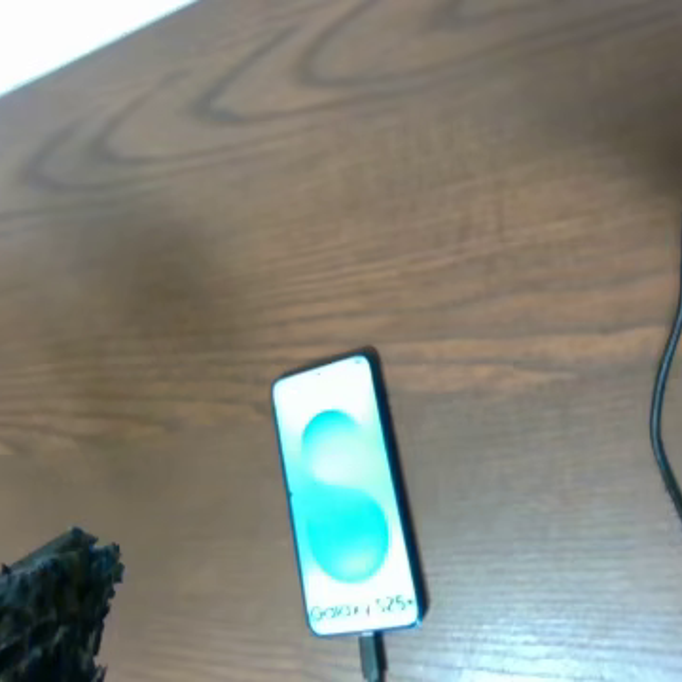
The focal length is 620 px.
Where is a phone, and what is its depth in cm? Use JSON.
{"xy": [351, 529], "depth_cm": 36.2}
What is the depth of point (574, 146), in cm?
35.2
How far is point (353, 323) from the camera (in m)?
0.393
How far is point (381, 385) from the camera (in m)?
0.377
